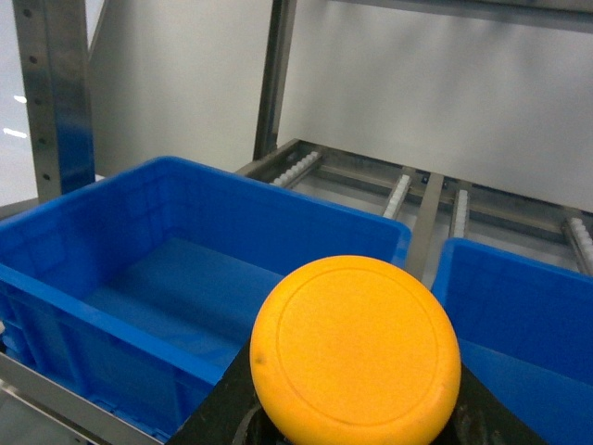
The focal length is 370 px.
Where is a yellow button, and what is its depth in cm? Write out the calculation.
Pixel: (355, 357)
Edges: (250, 350), (458, 350)
Size in pixels = 458 - 250 = 208 px
Actual size: about 3.7 cm
Distance = focal length * actual size / size in pixels = 370 * 3.7 / 208 = 6.6 cm
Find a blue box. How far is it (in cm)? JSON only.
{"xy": [136, 278], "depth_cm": 58.5}
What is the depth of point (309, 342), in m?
0.063
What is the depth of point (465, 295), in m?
0.509
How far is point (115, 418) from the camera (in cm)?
38.2
